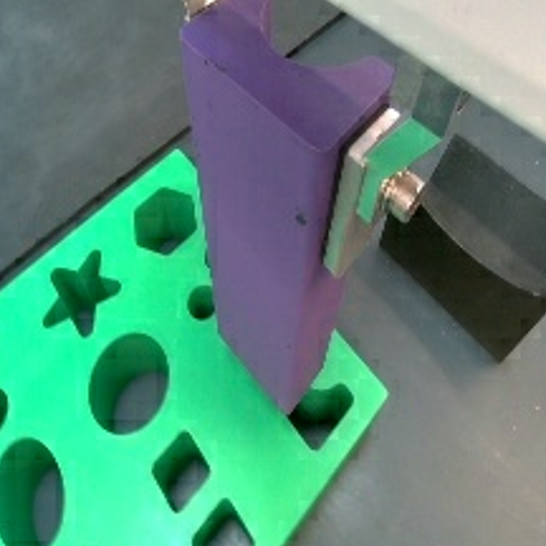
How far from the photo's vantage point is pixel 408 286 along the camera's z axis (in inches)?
13.69

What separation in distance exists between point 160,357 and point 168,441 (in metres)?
0.057

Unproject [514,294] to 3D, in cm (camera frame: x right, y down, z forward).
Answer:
(16.5, 1.1, 27.9)

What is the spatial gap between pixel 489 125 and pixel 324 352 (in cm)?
33.3

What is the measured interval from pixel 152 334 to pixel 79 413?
0.058m

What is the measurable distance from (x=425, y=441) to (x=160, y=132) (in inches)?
12.65

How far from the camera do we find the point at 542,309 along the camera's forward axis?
269mm

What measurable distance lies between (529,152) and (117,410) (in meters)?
0.434

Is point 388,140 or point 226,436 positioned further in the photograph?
point 226,436

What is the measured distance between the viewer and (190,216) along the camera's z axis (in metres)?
0.337

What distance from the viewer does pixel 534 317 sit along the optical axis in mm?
276

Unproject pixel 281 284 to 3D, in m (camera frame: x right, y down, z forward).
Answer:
(0.003, 0.003, 0.152)

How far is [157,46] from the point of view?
1.289 feet

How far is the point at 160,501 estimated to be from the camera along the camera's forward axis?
22.5cm

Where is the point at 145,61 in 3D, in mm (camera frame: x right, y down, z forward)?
(-129, -160, 388)

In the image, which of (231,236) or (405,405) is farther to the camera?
(405,405)

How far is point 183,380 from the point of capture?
0.256 m

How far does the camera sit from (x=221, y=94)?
0.398 feet

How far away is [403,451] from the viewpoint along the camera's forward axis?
29.0 cm

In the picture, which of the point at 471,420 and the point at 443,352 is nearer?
the point at 471,420

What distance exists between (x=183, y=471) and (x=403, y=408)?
0.165m

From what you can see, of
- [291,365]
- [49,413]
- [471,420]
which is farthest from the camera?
[471,420]

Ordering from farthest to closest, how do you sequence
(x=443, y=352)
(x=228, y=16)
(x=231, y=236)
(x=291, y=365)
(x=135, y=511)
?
1. (x=443, y=352)
2. (x=135, y=511)
3. (x=291, y=365)
4. (x=231, y=236)
5. (x=228, y=16)
